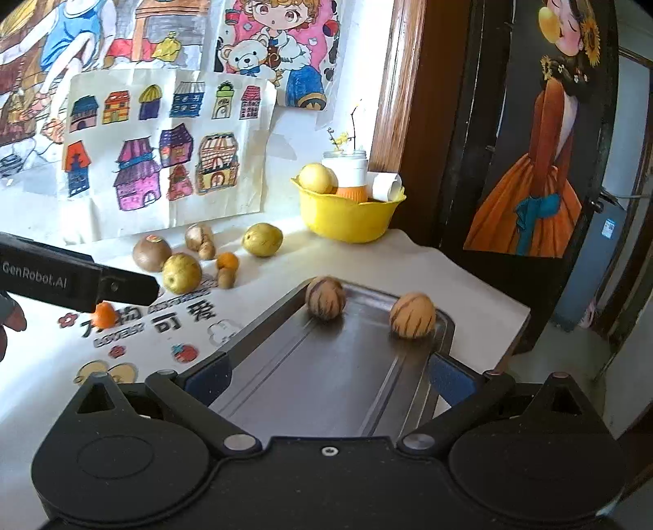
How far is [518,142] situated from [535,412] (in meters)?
0.914

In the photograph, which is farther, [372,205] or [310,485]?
[372,205]

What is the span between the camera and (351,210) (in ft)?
1.578

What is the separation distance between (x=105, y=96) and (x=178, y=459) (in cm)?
45.8

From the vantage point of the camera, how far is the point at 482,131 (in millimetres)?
661

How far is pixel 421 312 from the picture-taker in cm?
31.4

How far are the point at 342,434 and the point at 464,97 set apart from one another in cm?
76.4

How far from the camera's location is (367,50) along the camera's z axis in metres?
0.508

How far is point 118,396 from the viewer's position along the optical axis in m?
0.063

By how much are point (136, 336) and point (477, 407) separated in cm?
33.2

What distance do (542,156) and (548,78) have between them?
0.267m

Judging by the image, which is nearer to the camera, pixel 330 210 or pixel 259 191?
pixel 330 210

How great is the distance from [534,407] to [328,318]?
0.298 meters

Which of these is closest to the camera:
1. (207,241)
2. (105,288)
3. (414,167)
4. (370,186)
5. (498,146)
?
(105,288)

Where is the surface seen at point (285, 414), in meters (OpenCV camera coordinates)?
(-0.037, 0.113, 0.242)

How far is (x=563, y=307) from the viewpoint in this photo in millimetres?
1426

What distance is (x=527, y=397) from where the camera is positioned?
7.0 centimetres

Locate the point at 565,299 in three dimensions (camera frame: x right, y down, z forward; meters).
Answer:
(1.377, 0.103, 1.398)

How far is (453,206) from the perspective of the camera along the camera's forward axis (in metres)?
0.767

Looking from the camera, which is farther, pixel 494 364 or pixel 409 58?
pixel 409 58

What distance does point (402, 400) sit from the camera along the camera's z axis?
25.9 cm

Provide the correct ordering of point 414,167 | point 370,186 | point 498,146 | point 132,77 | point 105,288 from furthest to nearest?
point 498,146 → point 414,167 → point 370,186 → point 132,77 → point 105,288

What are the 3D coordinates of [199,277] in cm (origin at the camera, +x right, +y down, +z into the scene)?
(-16.1, -0.5, 35.6)
